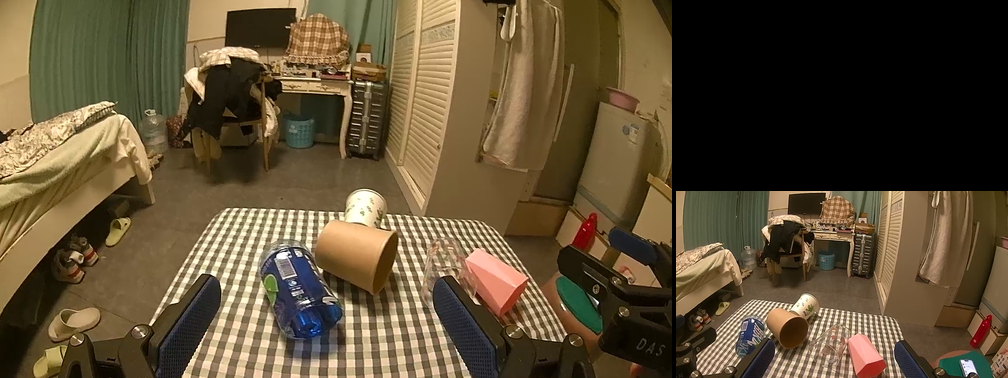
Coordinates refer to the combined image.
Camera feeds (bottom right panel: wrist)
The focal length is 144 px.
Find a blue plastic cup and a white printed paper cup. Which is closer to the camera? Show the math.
Blue plastic cup: at (750, 336), depth ≈ 27.1 cm
White printed paper cup: at (805, 306), depth ≈ 41.1 cm
Compare the depths: 27.1 < 41.1
Closer: blue plastic cup
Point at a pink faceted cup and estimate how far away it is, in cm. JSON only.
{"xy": [865, 357], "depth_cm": 25.8}
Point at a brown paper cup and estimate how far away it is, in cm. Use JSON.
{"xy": [788, 329], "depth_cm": 36.9}
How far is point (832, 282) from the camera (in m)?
2.067
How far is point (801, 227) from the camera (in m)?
1.594
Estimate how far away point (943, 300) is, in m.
1.086
